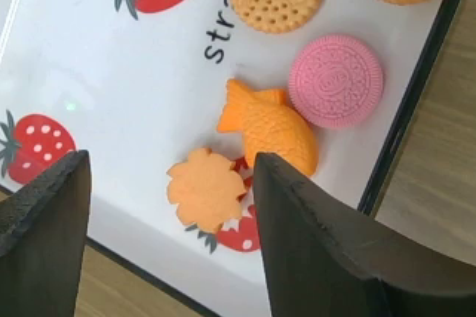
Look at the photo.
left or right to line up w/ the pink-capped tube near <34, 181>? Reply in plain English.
I don't see a pink-capped tube.
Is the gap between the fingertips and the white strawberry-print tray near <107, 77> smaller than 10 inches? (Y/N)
Y
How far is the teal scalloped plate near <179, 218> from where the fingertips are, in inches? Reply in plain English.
There isn't a teal scalloped plate in this view.
